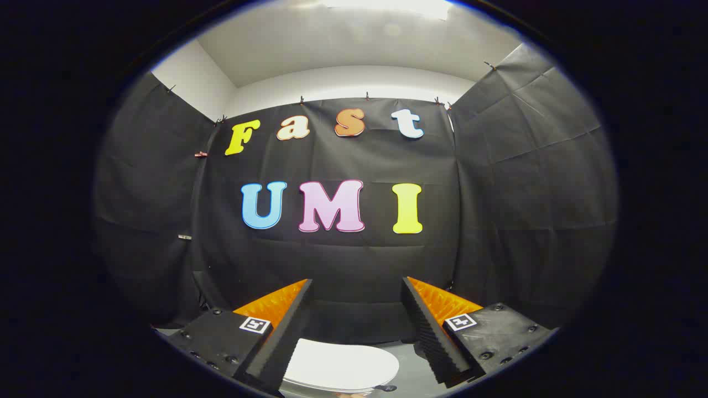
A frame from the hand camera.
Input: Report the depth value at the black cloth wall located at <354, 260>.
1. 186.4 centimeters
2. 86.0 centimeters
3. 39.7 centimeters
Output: 2
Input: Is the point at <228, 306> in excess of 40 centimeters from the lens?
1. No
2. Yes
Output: 2
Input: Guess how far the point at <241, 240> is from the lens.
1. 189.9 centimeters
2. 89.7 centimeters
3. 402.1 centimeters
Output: 2
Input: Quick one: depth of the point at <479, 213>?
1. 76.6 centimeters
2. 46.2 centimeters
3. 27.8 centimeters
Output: 1
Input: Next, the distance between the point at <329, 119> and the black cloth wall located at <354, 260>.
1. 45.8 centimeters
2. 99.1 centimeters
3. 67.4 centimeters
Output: 2
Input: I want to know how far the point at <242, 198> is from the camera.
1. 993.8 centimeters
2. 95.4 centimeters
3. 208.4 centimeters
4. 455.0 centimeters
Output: 2
